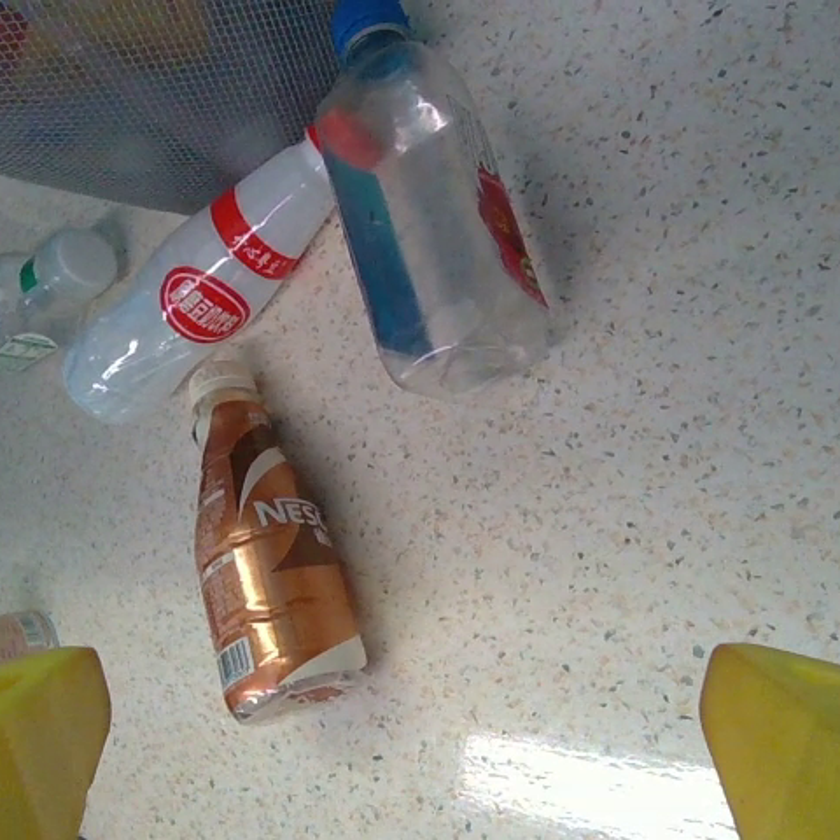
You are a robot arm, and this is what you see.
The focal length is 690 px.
(1) Which would be the incorrect pick if the instruction was 'take the one on the left in this view', the copper-brown bottle near (268, 569) or the blue-capped bottle near (434, 228)?
Solution: the blue-capped bottle
(2) Poking the red-labelled bottle near (189, 307) so it moves away from the image's vertical centre line: right or left side?
Solution: right
(3) If a level laser beam moves upward across the image from its bottom, which of the blue-capped bottle near (434, 228) or the copper-brown bottle near (268, 569) does it cross first?
Solution: the copper-brown bottle
(4) If someone at the camera is told to take the rightmost of the two, which do they pick, the blue-capped bottle near (434, 228) or the copper-brown bottle near (268, 569)?
Solution: the blue-capped bottle
